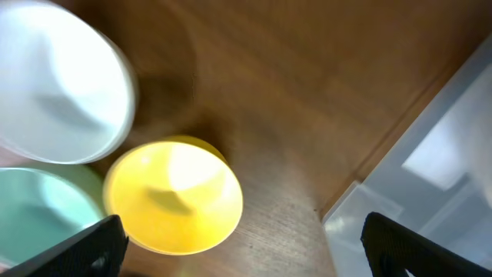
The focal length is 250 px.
- In the end effector's frame, what displacement reaches the white bowl at <67, 91>? A rough figure will do.
- left 164 millimeters; up 11 millimeters; forward 152 millimeters
- To get my fingers lined up with the yellow bowl at <173, 195>, which way and how far do I move sideways? A rough figure will do.
- left 80 millimeters
- how much further forward from the fingertips to the yellow bowl at <173, 195>
A rough figure will do.
- 147 millimeters
